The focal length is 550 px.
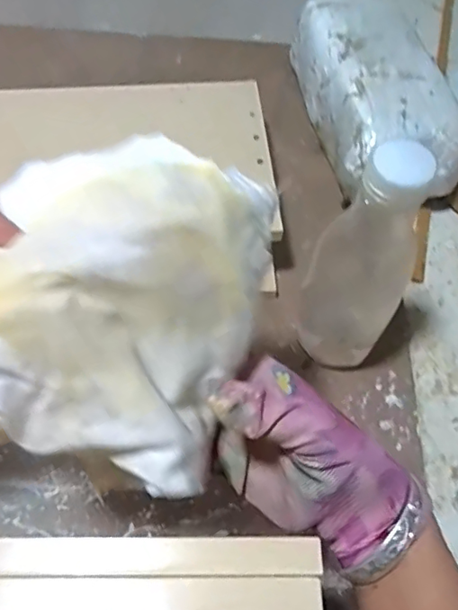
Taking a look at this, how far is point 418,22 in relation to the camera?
778 mm

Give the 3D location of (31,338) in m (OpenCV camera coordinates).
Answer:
(-0.077, 0.013, 0.214)

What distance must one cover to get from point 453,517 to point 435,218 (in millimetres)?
318

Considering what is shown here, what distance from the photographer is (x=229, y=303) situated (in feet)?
0.802

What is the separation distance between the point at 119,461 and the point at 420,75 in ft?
1.608

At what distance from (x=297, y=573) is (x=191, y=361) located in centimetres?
10.0

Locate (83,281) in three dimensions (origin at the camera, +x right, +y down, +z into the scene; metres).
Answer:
(-0.058, -0.009, 0.217)

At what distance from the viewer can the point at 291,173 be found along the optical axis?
617 mm

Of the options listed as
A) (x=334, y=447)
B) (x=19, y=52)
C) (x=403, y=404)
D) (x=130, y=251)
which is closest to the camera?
(x=130, y=251)

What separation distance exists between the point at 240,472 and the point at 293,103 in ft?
1.656

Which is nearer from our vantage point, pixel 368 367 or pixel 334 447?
pixel 334 447

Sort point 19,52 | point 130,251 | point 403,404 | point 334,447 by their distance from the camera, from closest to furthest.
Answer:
1. point 130,251
2. point 334,447
3. point 403,404
4. point 19,52

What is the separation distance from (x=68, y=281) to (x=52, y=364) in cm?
3.4

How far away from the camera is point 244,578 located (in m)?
0.229

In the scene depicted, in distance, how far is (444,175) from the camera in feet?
1.779

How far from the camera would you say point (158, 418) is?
0.229 m

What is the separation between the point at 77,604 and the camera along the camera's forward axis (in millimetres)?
223

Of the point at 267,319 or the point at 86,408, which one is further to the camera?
the point at 267,319

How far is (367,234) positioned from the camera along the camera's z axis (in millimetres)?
371

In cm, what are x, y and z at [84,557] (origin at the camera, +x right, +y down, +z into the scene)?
(-6.1, 10.7, 23.2)

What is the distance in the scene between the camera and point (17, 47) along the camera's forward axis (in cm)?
71.2

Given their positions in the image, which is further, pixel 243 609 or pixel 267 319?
pixel 267 319

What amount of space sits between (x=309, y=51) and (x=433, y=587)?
536mm
